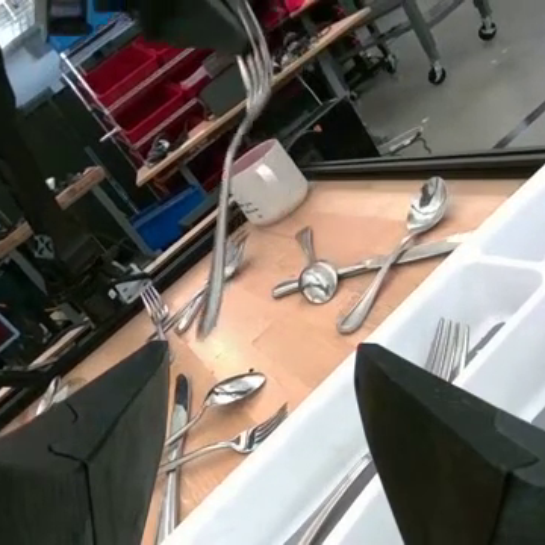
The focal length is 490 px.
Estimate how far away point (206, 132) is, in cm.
337.7
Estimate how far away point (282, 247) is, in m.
0.61
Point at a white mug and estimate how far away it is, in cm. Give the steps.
Position in the image: (268, 182)
Endpoints: (238, 203), (294, 164)
Span in pixels = sqrt((294 - 238)^2 + (203 - 164)^2) = 68 px
True span: about 9.4 cm
Depth = focal length * true span / span in pixels = 490 * 9.4 / 68 = 67.7 cm
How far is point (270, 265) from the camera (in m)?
0.59
